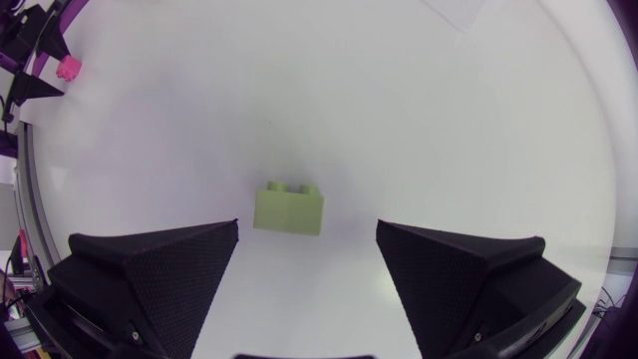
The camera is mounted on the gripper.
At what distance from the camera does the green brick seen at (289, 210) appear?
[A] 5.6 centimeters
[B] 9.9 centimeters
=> B
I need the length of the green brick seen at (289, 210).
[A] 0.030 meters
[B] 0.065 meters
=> A
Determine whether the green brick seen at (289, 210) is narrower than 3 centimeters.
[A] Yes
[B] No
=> A
